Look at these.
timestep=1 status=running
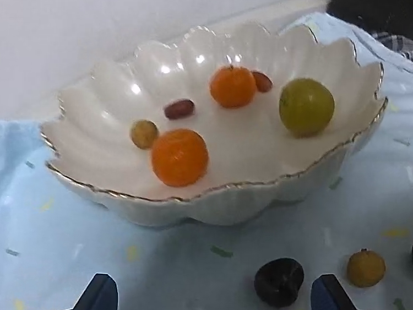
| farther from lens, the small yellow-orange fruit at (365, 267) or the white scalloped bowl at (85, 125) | The white scalloped bowl. |
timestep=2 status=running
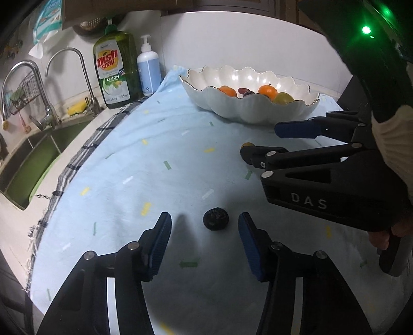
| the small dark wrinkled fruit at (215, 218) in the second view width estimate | 2 centimetres. |
